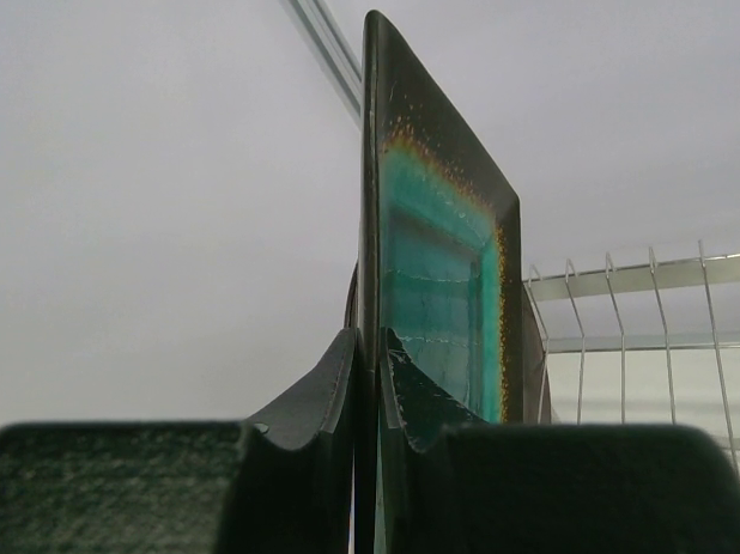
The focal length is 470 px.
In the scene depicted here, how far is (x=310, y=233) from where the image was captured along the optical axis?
494 mm

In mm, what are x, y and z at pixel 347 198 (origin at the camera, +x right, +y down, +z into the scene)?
(-26, -92, 553)

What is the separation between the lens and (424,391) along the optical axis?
9.1 cm

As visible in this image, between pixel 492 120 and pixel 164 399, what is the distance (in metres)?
0.441

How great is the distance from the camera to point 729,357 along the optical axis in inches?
24.62

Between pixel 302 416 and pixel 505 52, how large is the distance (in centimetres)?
49.8

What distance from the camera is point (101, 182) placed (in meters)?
0.334

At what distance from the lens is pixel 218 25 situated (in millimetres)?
429

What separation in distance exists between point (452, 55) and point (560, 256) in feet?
1.001

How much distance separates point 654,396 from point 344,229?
0.488m

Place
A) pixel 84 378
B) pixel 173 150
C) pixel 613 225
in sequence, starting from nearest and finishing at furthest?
pixel 84 378
pixel 173 150
pixel 613 225

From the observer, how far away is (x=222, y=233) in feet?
1.339

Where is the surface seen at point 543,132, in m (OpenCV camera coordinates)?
(0.194, -0.162, 0.524)

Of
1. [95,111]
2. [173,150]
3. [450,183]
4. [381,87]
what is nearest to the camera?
[381,87]

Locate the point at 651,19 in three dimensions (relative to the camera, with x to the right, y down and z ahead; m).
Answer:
(0.252, -0.230, 0.416)

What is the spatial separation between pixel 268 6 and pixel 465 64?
0.699 ft

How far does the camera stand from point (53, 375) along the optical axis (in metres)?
0.293

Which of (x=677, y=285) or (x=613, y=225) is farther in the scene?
(x=613, y=225)

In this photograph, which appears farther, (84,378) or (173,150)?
(173,150)

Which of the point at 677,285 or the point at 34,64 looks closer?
the point at 34,64

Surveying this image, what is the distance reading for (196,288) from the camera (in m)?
0.382

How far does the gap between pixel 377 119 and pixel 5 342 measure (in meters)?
0.272

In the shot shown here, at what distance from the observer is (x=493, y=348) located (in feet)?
0.828
